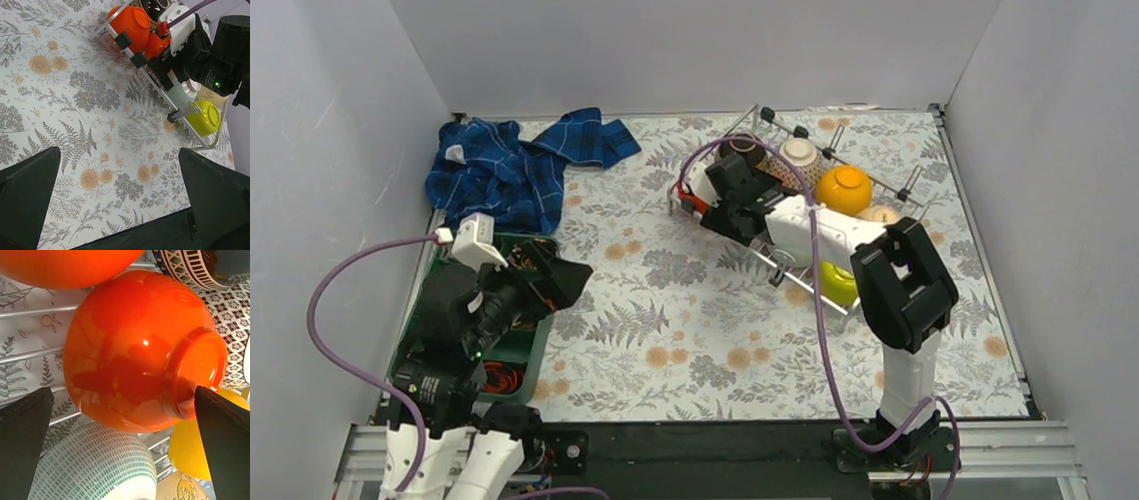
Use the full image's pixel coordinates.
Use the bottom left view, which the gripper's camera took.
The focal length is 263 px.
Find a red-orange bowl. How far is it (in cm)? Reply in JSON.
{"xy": [138, 356], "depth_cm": 13.1}
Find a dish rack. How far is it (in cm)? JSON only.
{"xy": [5, 316], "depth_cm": 16.6}
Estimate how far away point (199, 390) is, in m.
0.14
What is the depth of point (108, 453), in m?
0.17
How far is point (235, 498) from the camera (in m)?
0.09
